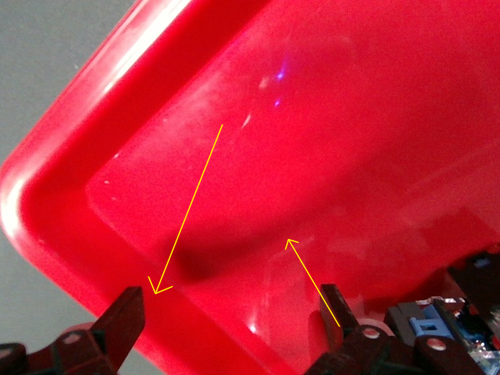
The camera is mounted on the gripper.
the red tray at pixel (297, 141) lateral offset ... right 0.03 metres
